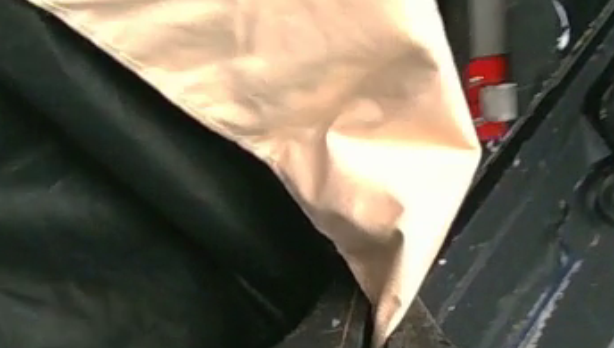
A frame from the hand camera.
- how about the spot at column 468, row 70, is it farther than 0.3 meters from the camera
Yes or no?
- no
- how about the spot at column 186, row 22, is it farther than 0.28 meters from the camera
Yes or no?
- no
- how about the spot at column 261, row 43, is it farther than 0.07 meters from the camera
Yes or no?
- yes
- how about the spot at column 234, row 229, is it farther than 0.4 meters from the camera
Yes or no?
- no
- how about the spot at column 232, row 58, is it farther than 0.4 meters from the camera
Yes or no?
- no
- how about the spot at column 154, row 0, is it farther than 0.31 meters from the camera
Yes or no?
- no
